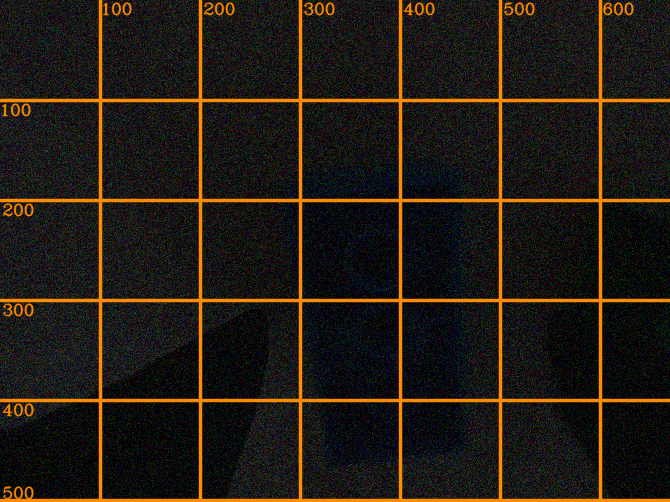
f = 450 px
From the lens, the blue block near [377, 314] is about 0.098 m away.
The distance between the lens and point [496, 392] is 0.122 m.
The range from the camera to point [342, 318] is 0.094 m.
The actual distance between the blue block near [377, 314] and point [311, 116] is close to 0.045 m.
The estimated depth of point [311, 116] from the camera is 0.096 m.
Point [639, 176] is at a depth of 0.099 m.
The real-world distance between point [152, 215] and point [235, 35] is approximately 0.043 m.
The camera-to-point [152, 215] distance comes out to 0.105 m.
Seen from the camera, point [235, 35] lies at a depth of 0.090 m.
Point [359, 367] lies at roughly 0.102 m from the camera.
